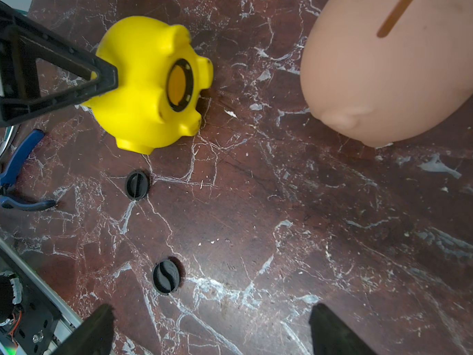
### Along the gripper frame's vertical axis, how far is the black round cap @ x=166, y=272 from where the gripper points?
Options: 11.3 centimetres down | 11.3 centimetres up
11.3 centimetres down

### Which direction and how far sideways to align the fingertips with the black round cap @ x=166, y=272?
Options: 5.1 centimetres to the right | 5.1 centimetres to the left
5.1 centimetres to the left

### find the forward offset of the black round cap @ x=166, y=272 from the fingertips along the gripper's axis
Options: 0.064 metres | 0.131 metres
0.131 metres

